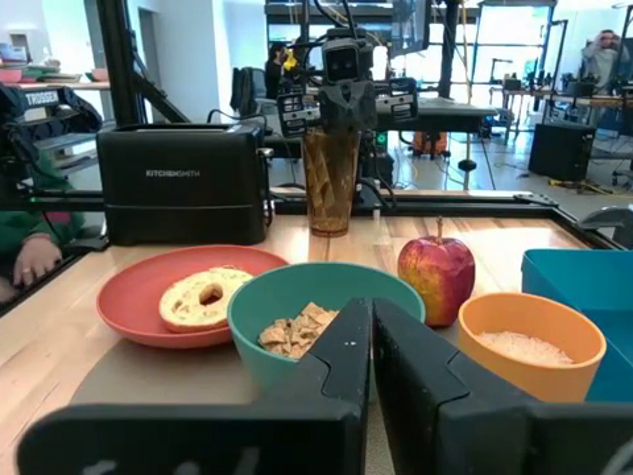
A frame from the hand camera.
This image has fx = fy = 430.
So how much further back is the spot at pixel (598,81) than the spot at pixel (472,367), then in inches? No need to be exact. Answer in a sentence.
The spot at pixel (598,81) is farther by 162 inches.
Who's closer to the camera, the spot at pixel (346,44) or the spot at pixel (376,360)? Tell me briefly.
Going with the spot at pixel (376,360).
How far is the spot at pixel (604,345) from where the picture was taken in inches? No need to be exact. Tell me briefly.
9 inches, roughly.
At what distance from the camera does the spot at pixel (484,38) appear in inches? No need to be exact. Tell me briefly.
Depth: 185 inches.
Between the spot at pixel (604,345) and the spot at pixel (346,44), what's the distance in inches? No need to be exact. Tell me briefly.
Best guess: 19 inches.
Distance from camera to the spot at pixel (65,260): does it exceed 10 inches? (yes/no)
Yes.
